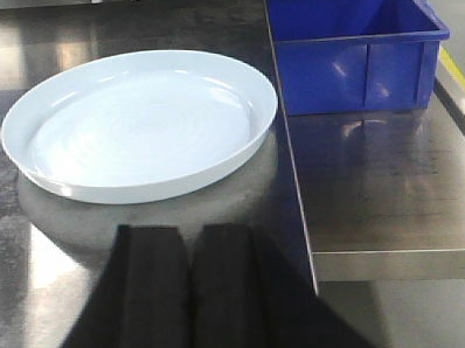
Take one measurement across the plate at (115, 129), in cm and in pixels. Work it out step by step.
Real size ≈ 17.4 cm
Opposite edges: (3, 144), (276, 110)
Apparent size = √((276 - 3)² + (144 - 110)²) = 275 px
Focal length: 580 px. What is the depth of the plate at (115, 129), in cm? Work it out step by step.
Distance = focal length · real size / apparent size = 580 · 17.4 / 275 = 36.7 cm
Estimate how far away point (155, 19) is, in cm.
58.6
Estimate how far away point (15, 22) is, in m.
0.618
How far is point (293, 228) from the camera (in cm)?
29.8
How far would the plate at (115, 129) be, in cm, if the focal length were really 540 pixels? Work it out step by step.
Distance = focal length · real size / apparent size = 540 · 17.4 / 275 = 34.2 cm
